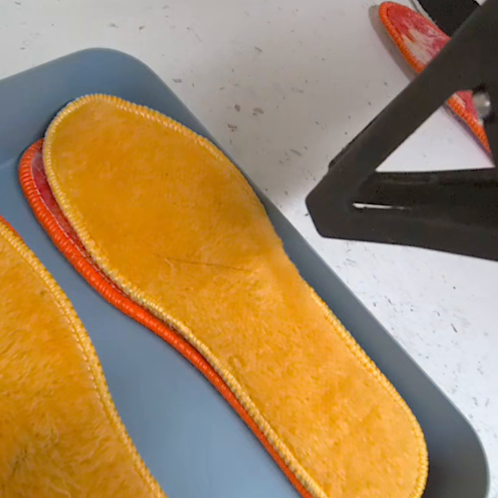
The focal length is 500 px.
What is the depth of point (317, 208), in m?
0.175
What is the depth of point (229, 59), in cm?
33.7
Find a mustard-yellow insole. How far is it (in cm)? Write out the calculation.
Location: (163, 209)
Opposite edges: (67, 106), (419, 496)
Span in the image = √((419 − 67)² + (496 − 106)²) = 525 px
Physical span ≈ 23.7 cm
Distance from the camera = focal length × physical span ÷ span in the image = 500 × 23.7 ÷ 525 = 22.6 cm
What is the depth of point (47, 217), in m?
0.236
